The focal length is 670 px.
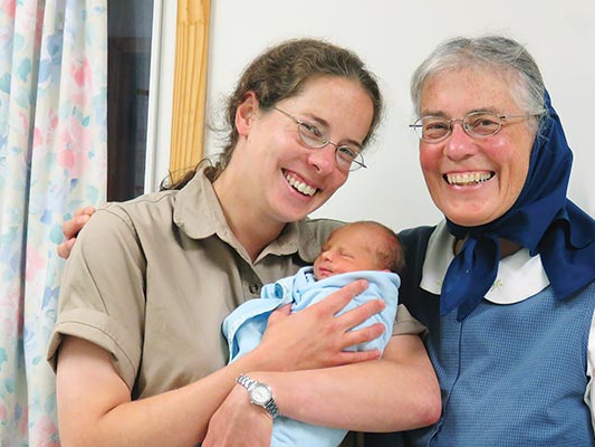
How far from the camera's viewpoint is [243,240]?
5.32 feet

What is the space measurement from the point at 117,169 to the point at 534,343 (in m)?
1.58

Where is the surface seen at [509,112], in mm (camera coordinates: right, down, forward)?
(457, -240, 1453)

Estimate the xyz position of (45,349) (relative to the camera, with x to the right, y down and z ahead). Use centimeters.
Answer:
(-83, 41, 219)

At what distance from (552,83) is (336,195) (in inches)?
27.9

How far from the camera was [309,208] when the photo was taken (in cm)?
158

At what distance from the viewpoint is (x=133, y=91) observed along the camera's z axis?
2.38 m

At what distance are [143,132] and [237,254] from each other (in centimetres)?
99

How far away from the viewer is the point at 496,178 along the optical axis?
58.1 inches

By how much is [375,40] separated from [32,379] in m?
1.54

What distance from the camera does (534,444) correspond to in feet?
4.43

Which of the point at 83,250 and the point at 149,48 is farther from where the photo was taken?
the point at 149,48

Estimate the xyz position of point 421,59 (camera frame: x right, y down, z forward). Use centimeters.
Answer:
(38, -50, 204)

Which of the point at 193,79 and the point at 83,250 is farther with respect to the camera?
the point at 193,79

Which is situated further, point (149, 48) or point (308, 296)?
point (149, 48)

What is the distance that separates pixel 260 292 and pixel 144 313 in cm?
28

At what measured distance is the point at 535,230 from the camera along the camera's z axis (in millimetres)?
1438

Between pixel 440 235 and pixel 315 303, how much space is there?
463 millimetres

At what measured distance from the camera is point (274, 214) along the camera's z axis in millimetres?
1549

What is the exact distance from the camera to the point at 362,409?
1.34 metres

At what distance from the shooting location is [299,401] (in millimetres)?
1306
